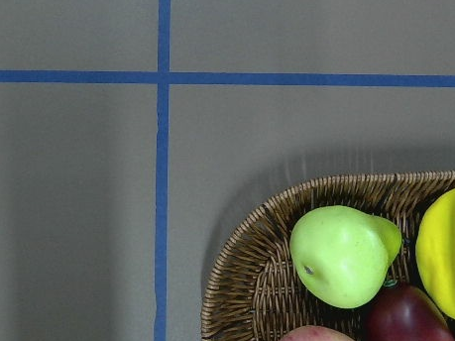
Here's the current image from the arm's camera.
Teleop here, how wide is the green pear @ column 344, row 248 so I can set the jaws? Roughly is fine.
=> Somewhere near 7 cm.
What's the distance to the green pear @ column 344, row 248 from the camera position? Roughly is fine.
=> Close to 32 cm.
Between the green pear @ column 344, row 248 and the wicker basket @ column 256, row 300, what's the distance? Roughly is fine.
=> I'd say 10 cm.
